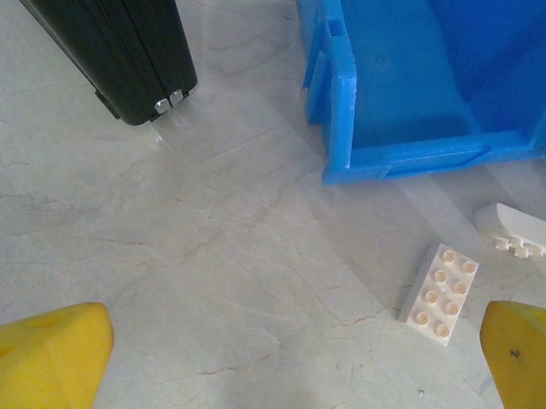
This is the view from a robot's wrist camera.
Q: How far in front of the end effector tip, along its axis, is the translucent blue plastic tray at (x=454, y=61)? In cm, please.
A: 27.3
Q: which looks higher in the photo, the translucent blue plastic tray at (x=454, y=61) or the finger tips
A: the translucent blue plastic tray at (x=454, y=61)
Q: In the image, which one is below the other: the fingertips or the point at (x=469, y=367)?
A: the point at (x=469, y=367)
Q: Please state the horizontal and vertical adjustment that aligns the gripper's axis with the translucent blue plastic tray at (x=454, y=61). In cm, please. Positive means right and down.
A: 14.2, -2.4
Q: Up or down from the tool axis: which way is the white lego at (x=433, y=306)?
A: down
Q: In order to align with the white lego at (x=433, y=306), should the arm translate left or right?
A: right
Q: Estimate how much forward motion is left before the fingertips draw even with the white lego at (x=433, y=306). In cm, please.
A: 12.4
